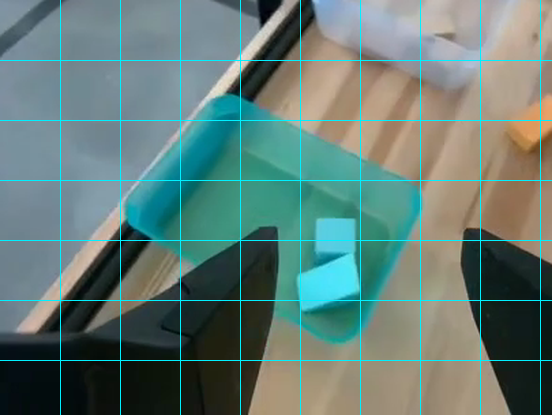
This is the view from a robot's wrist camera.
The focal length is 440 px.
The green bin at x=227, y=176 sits 297 mm from the gripper's fingertips.
